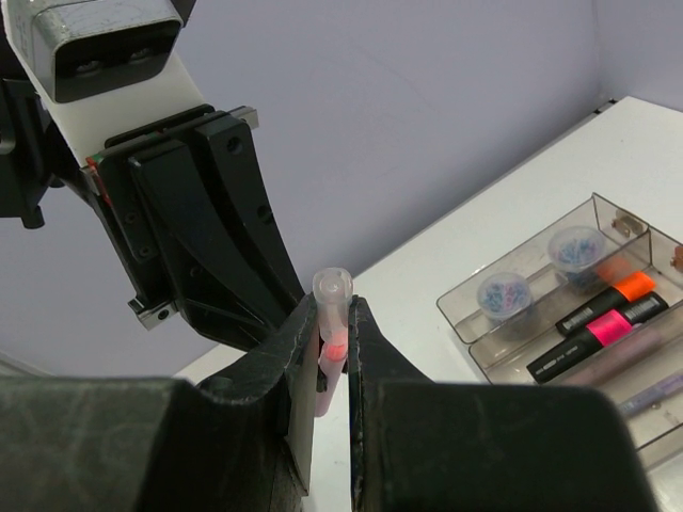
The estimated depth of the orange-black highlighter near (608, 299) from the camera is 0.446 meters.
Seen from the camera, the point at (493, 374) lies at a depth of 0.474 meters.
Seen from the camera, the pink-black highlighter near (598, 333) lies further off than the point at (303, 329) by about 0.305 meters.
